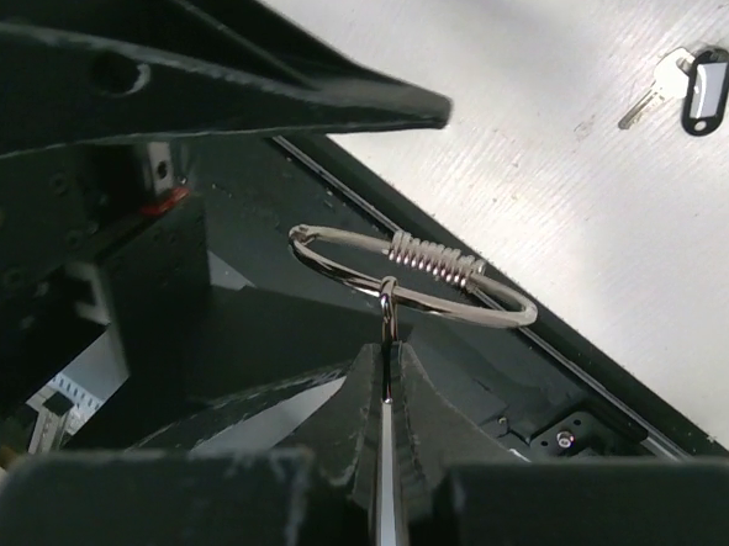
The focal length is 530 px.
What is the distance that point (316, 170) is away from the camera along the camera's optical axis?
0.415 metres

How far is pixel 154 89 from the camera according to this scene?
0.106 meters

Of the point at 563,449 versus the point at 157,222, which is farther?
the point at 563,449

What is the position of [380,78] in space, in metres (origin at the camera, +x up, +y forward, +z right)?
(0.052, 0.144, 0.005)

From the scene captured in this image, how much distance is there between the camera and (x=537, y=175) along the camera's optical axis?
13.91 inches

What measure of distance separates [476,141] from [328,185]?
0.122 meters

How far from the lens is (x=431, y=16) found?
328 millimetres

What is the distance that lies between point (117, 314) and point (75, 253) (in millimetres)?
26

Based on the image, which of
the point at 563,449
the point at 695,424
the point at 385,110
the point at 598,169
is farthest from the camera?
the point at 563,449

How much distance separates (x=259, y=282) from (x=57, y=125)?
39.5 cm

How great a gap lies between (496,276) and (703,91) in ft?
0.583

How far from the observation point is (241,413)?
168mm

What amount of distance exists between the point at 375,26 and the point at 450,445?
0.323 meters

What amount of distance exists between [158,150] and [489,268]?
0.285m

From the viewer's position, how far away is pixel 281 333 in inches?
7.39

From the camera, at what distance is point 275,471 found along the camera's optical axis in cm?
3.3

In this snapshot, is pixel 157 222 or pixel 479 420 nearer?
pixel 157 222

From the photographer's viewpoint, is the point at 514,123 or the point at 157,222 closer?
the point at 157,222

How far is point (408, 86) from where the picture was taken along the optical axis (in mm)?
145

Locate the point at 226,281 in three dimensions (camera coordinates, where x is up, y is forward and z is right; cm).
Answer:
(-0.8, 50.3, -12.8)

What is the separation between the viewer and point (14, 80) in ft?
0.297

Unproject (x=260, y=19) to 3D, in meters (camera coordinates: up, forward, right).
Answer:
(0.068, 0.144, -0.027)

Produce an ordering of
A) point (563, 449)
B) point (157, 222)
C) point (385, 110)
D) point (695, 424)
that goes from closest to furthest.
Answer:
point (385, 110), point (157, 222), point (695, 424), point (563, 449)
